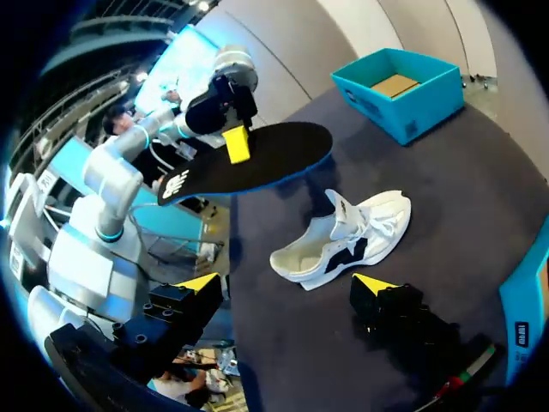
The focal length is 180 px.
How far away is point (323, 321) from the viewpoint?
31.8 cm

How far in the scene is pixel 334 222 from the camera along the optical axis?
12.55 inches

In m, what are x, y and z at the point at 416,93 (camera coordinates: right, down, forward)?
(0.289, -0.263, 0.257)

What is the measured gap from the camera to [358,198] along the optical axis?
0.405 m

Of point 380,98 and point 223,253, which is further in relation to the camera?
point 223,253

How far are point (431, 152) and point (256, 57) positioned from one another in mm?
1758

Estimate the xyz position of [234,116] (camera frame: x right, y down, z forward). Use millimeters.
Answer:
(-64, -117, 194)

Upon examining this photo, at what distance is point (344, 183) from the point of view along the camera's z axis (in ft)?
1.478

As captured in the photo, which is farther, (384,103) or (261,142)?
(384,103)

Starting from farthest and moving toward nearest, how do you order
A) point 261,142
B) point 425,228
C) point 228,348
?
point 228,348 > point 425,228 > point 261,142

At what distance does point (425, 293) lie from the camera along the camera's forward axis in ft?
0.738

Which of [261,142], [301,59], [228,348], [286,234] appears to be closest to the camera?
[261,142]

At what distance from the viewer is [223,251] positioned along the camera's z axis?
2007 millimetres

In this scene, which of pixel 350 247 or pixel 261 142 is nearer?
pixel 261 142

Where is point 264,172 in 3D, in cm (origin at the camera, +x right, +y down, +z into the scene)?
(-2.1, -3.9, 17.4)

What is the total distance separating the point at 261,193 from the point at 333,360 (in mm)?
569

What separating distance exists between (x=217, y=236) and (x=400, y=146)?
2.272 metres

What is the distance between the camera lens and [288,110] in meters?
1.817

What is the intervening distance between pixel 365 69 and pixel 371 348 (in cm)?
86.1

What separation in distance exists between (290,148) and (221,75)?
13.4 centimetres

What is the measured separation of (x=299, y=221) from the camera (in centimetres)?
48.5

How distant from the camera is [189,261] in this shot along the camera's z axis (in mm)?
2142

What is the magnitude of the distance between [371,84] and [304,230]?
2.129 feet
